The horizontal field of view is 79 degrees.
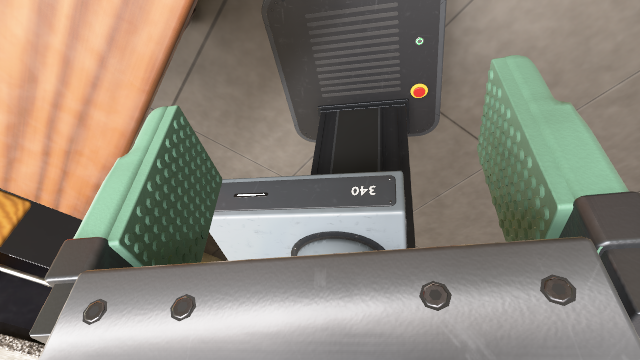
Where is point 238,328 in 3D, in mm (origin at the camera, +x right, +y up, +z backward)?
(-13, -25, -64)

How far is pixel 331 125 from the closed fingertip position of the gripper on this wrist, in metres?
1.000

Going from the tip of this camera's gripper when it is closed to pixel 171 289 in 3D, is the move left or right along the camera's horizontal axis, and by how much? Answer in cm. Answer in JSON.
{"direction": "left", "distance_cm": 3.2}

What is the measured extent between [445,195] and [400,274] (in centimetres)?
183.1

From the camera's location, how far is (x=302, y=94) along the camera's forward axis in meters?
1.152

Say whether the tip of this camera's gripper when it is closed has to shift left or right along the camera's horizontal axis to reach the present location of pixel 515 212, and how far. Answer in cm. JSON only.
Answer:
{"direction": "right", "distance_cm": 4.6}

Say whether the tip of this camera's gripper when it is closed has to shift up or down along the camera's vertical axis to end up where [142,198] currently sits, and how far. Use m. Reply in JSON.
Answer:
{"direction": "down", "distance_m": 0.022}

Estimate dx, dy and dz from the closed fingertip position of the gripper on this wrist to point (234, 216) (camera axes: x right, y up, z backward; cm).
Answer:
(-13.0, -7.1, -43.4)

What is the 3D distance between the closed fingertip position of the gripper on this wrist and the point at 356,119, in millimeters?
1004

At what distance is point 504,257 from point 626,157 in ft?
6.171

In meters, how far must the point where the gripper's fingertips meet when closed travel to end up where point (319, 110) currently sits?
1.069

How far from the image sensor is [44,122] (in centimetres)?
62.7

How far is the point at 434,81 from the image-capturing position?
1.073m

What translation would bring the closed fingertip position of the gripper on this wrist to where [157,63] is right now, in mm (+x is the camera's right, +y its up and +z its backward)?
(-224, 140, -390)

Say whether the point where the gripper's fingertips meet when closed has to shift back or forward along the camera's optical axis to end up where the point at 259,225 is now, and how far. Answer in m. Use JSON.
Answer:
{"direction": "forward", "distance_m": 0.442}

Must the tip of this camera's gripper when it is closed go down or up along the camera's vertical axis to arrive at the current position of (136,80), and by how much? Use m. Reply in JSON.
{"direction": "up", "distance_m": 0.123}

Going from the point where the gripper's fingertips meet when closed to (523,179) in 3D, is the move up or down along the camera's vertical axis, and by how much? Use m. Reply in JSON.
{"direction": "down", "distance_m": 0.017}

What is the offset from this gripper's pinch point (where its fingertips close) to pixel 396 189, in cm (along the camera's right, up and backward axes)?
(10.3, -3.1, -41.2)

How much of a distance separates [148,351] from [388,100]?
1.124m

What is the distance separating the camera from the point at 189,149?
0.421ft
